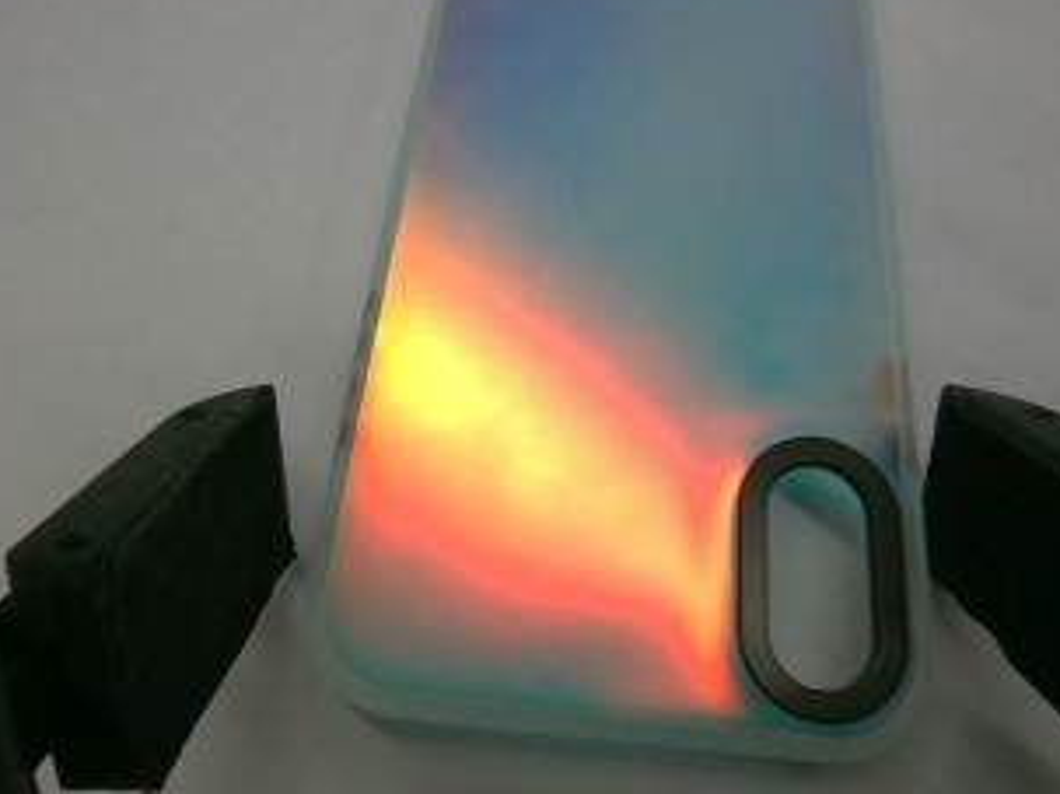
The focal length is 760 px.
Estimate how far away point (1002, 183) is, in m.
0.12
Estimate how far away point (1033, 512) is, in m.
0.07
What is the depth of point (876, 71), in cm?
13.5
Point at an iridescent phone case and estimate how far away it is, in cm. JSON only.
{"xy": [634, 316], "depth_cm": 11.6}
